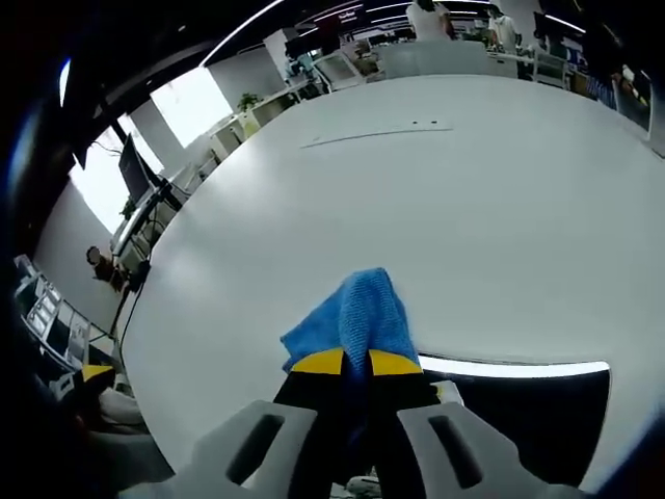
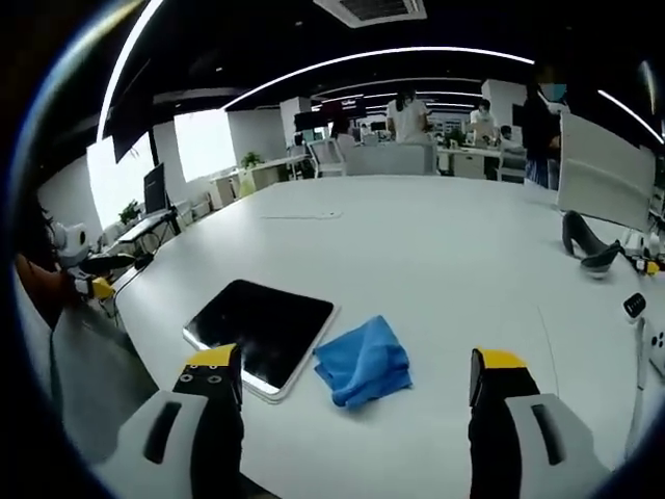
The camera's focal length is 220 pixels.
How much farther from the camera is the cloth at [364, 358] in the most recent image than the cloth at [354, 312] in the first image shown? 3.0 inches
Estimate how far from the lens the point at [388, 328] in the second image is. approximately 9.1 inches
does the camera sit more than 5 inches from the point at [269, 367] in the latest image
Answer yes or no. yes
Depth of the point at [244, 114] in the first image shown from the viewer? approximately 104.9 inches
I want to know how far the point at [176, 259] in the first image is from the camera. approximately 13.8 inches
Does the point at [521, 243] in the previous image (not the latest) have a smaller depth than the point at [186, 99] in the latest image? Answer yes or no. yes
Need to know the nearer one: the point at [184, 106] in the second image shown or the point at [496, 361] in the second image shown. the point at [496, 361] in the second image shown
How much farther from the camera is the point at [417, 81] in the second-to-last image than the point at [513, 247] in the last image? 8.7 inches
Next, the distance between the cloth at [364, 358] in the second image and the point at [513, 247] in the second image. approximately 15.8 inches
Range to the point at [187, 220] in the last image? approximately 136.6 inches
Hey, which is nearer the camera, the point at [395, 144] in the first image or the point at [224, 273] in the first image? the point at [224, 273] in the first image
